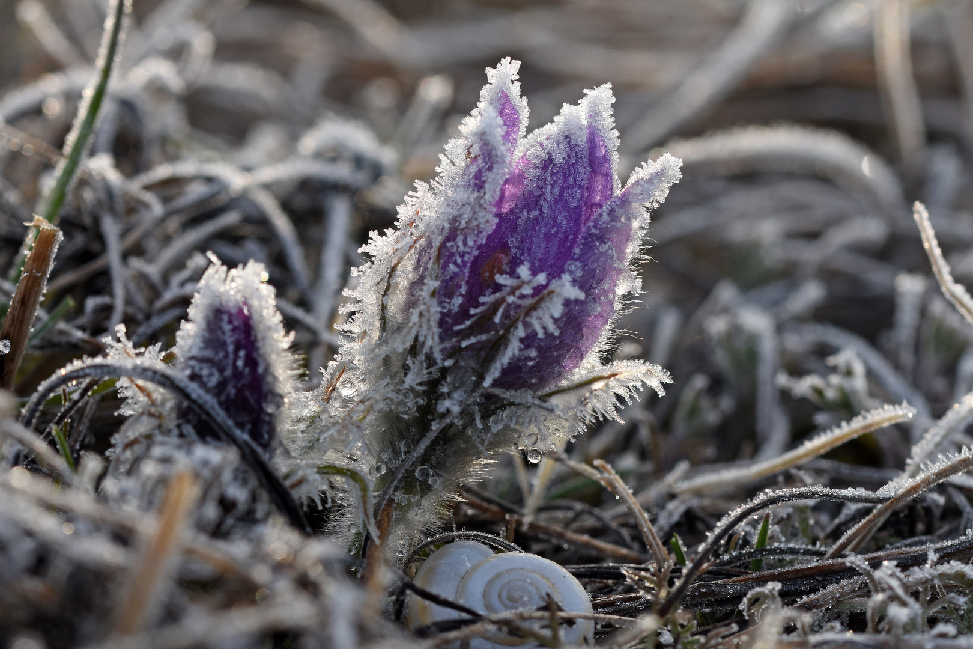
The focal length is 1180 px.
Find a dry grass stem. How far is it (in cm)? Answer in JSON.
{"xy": [799, 452], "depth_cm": 13.0}
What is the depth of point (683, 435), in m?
0.167
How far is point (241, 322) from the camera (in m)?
0.101
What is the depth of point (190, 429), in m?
0.102
